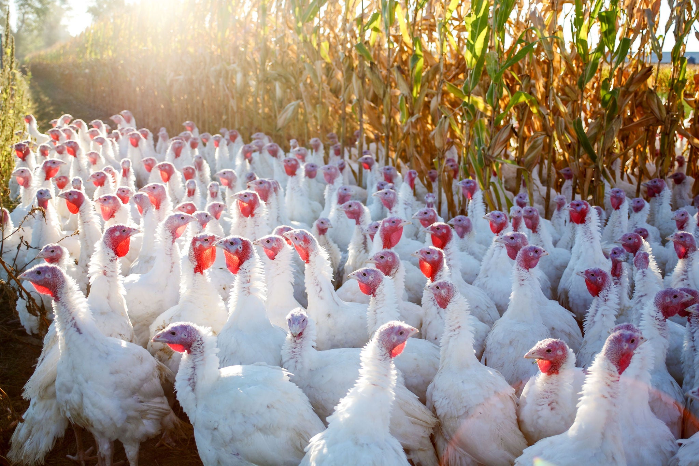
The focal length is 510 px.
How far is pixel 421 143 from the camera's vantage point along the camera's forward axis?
7.07 m

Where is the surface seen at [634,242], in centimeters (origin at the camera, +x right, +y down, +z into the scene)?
(243, 8, 436)

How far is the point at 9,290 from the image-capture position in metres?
3.72

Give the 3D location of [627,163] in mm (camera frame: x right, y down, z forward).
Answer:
(4140, -1032, 7590)

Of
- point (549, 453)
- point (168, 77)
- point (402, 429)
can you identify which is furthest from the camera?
point (168, 77)

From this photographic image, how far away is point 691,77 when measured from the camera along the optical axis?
741 cm

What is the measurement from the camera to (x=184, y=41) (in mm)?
11906

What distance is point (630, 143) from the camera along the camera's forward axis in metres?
6.57

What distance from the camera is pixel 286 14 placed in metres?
8.08

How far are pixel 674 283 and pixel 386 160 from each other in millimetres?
3848

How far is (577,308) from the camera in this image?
4.55 m

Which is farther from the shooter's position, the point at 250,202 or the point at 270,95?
the point at 270,95

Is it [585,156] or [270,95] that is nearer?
[585,156]

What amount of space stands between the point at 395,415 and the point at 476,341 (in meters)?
1.18

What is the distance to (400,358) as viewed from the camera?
11.3 feet

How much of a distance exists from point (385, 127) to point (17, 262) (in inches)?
186

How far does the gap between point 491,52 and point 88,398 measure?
4404 millimetres

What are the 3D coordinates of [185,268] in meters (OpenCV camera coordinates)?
(-1.26, 0.28, 3.93)

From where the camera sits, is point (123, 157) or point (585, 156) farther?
point (123, 157)

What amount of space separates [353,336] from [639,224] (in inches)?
146

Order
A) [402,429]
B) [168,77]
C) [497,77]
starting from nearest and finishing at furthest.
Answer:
[402,429], [497,77], [168,77]

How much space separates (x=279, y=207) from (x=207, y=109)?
6.54m

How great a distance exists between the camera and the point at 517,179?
6.28 m
